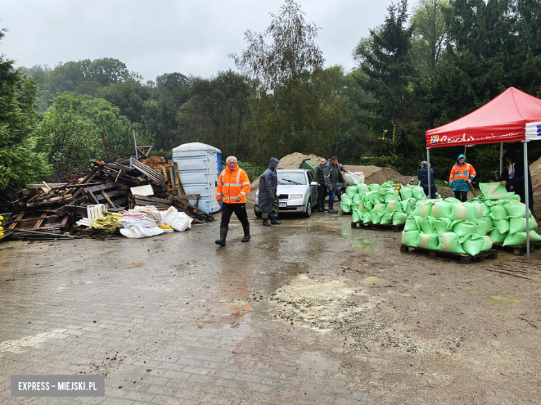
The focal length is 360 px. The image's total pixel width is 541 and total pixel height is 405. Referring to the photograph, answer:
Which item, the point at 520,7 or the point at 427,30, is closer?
the point at 520,7

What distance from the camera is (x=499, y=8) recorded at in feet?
73.8

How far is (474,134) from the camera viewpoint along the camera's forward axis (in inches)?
286

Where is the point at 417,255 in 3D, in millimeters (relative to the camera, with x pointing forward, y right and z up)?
(6945, 2792, -1016)

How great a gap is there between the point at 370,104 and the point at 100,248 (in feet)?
78.9

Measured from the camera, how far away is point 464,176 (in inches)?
442

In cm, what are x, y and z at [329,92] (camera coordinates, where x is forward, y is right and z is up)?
(3841, 617, 1161)

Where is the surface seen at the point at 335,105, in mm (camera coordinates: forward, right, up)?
(24250, 4309, 6453)

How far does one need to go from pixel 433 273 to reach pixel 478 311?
155 cm

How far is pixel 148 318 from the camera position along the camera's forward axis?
432 centimetres

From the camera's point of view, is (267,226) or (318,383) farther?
(267,226)

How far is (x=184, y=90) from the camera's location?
48031 mm

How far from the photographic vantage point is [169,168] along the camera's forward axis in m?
13.5

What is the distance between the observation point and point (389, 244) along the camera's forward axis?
804 centimetres

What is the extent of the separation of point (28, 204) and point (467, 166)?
1323cm

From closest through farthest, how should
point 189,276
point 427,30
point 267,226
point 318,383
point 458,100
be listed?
point 318,383, point 189,276, point 267,226, point 458,100, point 427,30

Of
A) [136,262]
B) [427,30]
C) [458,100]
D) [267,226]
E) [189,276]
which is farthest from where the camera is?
[427,30]

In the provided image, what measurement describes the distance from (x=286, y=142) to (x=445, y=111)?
9.81 metres

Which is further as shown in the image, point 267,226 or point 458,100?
point 458,100

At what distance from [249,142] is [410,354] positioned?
32.7 metres

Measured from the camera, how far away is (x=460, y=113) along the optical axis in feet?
72.7

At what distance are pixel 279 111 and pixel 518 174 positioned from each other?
16.4 meters

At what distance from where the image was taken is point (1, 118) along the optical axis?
13.2 metres
